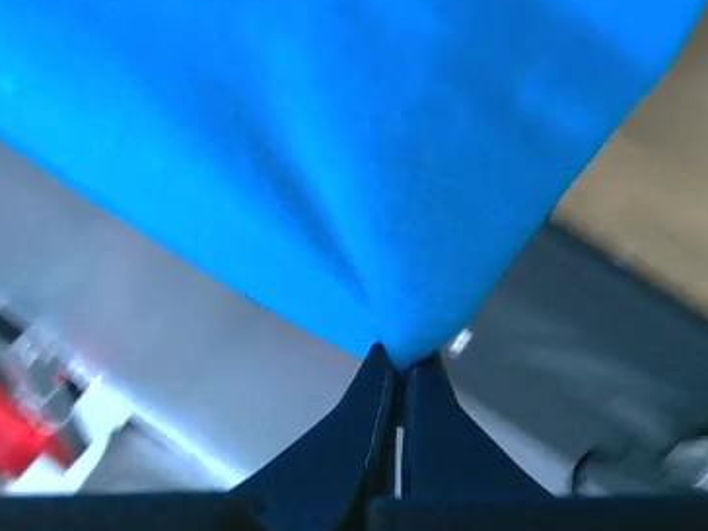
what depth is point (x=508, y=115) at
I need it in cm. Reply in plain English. In this image, the depth of point (x=508, y=115) is roughly 16.4 centimetres.
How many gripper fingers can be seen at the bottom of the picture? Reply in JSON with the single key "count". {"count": 2}
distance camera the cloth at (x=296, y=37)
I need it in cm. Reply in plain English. The camera sees the cloth at (x=296, y=37) at a depth of 17.1 centimetres.
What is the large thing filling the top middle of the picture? Blue cloth
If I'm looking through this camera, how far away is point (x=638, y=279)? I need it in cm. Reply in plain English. The picture puts point (x=638, y=279) at a depth of 20.7 centimetres.
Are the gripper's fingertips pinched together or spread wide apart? Pinched together
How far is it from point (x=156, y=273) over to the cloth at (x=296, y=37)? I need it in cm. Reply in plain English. The cloth at (x=296, y=37) lies at a distance from point (x=156, y=273) of about 27.4 centimetres.
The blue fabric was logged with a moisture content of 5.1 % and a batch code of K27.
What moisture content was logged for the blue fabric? The blue fabric's moisture content was logged as 5.1 %.
